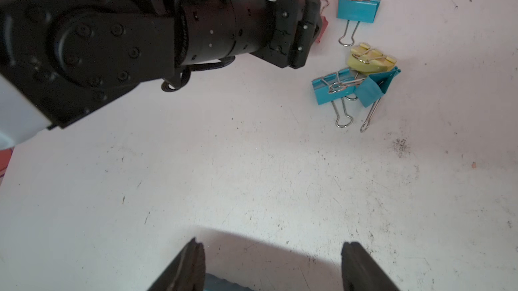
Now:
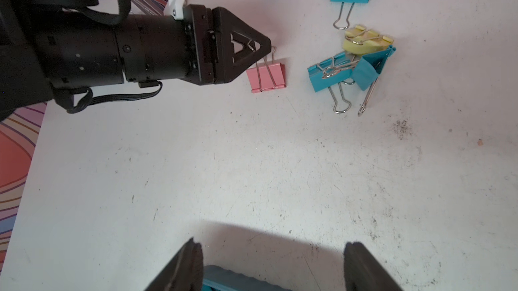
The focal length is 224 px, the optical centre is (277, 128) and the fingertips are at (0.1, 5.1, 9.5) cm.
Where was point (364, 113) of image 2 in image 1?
[367, 130]
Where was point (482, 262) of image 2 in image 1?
[472, 281]
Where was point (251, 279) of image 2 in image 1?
[246, 289]
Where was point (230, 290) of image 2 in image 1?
out of view
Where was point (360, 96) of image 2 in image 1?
[363, 112]
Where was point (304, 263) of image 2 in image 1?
[300, 275]
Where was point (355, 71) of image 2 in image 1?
[359, 88]
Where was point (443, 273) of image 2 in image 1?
[435, 290]
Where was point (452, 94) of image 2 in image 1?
[450, 117]
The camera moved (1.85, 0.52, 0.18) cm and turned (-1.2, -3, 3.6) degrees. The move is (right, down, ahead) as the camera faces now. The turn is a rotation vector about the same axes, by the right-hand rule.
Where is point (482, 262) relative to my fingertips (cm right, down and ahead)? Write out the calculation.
In image 1: (472, 281)
Lens distortion: small
Corrected for the turn = (472, 281) rotated by (1.2, 3, -3.6) degrees = (500, 268)
Shift in x = 500 - 482 = 18 px
Pixels from centre = 500 - 277 = 223 px
Depth = (focal length * move right - pixels from centre * move ahead) / shift = (224 * 1.85 - 223 * 0.18) / 18 = (414.4 - 40.14) / 18 = 374.26 / 18 = 20.8 cm
Right of the camera ~ 19.1 cm
Down from the camera ~ 11.7 cm
Offset = (right, down, depth) - fingertips = (19.1, 11.7, 20.8) - (0.1, 5.1, 9.5) = (19.0, 6.6, 11.3) cm
Between the fingers? no
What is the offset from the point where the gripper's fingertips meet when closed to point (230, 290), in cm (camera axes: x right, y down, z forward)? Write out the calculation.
In image 1: out of view, so can't triangulate
Depth ~ 21.3 cm
Right of the camera ~ -4.5 cm
Down from the camera ~ 14.4 cm
Offset = (right, down, depth) - fingertips = (-4.5, 14.4, 21.3) - (0.1, 5.1, 9.5) = (-4.6, 9.3, 11.8) cm
Between the fingers? no
